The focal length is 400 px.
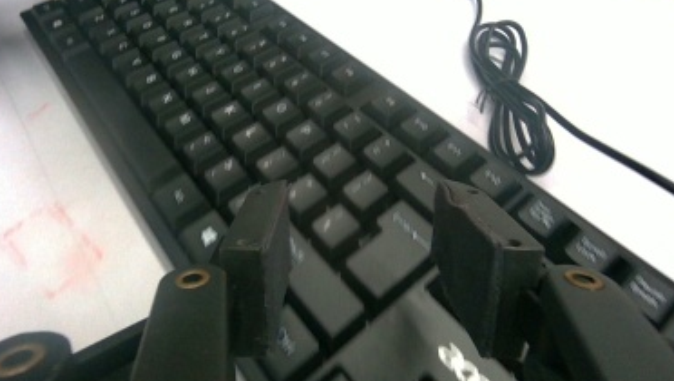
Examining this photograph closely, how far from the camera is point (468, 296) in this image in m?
0.08

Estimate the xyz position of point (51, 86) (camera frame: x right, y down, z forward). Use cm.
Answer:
(-16.6, -6.1, 22.3)

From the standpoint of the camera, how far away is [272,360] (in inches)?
4.67

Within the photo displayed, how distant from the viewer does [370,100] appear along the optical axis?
18.6 cm

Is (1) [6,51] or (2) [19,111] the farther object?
(1) [6,51]

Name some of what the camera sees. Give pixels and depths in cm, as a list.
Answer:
- silver logo (473, 372): 11.9 cm

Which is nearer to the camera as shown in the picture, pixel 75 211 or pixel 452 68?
pixel 75 211

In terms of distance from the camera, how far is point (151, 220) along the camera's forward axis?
0.503 ft

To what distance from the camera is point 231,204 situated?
0.493ft

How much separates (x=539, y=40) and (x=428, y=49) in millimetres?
72

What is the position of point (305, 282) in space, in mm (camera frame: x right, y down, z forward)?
(-11, 31, 132)

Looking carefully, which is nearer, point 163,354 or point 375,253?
point 163,354

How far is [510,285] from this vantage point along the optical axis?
2.90 inches

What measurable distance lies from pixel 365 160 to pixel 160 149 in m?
0.09

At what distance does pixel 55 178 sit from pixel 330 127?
13.4 centimetres

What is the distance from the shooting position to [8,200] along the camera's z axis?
0.18 m

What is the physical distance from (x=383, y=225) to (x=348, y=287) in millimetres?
25

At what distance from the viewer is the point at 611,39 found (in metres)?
0.25
